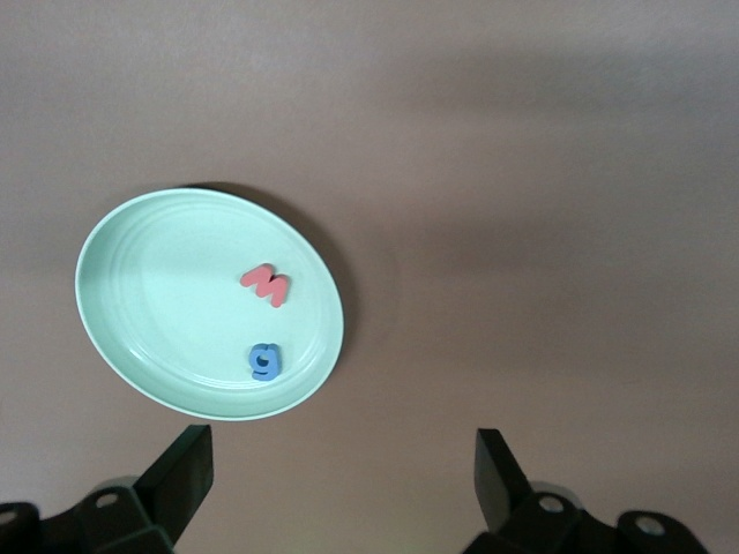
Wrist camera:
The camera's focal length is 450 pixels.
Does the camera see pixel (677,112) at a greater distance than the green plate at (140,300)? Answer yes or no. No.
Does the camera see pixel (457,362) at a greater distance than pixel (196,444)? Answer yes or no. Yes.
Does the camera see pixel (536,436) at a greater distance than pixel (271,172)? Answer yes or no. Yes.
Estimate the distance from the camera to pixel (204,286). [inches] A rough figure will do. 14
If I'm looking through this camera, how far away is pixel (367,184) in inches? A rough figure will do. 12
Please determine how far apart the green plate at (140,300) and pixel (271,172) are. [inches] A rough figure will do. 6
